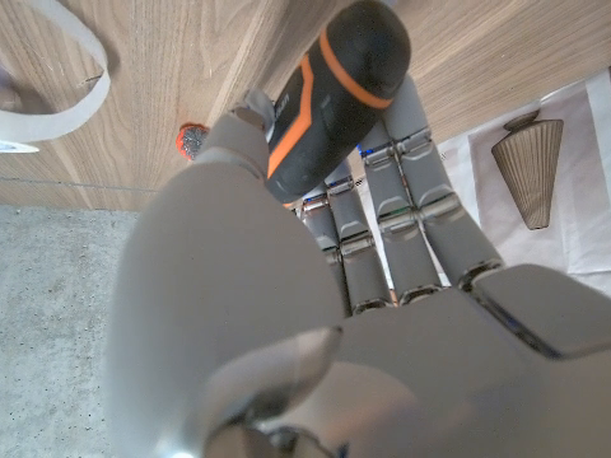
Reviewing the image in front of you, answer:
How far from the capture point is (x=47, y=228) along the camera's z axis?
719mm

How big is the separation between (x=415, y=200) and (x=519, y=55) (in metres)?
0.267

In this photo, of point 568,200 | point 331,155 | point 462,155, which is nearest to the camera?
point 331,155

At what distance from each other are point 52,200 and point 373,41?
2.717 ft

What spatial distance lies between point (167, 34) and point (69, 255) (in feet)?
2.400

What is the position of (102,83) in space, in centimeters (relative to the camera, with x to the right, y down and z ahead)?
(-19.6, -12.9, 27.9)

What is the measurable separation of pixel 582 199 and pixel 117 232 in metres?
0.953

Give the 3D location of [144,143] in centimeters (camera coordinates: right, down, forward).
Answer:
(-22.8, -11.1, 40.8)

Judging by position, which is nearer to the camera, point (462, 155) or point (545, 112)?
point (545, 112)

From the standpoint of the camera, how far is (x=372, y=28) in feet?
0.283

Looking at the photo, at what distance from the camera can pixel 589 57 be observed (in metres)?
0.279

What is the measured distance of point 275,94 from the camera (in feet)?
1.031

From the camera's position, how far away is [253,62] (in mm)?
265

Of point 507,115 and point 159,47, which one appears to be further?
point 507,115

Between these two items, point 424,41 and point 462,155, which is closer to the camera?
point 424,41

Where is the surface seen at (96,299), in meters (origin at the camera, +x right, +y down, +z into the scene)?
(-0.547, 0.171, 0.743)

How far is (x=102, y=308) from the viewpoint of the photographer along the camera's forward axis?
74.7 centimetres

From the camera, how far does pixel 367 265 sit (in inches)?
4.76

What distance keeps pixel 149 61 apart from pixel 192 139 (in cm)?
10.7

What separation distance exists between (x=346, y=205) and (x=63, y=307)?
0.866 metres

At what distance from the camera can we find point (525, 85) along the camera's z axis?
31.9cm

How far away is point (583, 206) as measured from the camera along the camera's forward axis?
0.991 feet

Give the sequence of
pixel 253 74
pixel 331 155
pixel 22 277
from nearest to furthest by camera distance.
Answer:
pixel 331 155 → pixel 253 74 → pixel 22 277
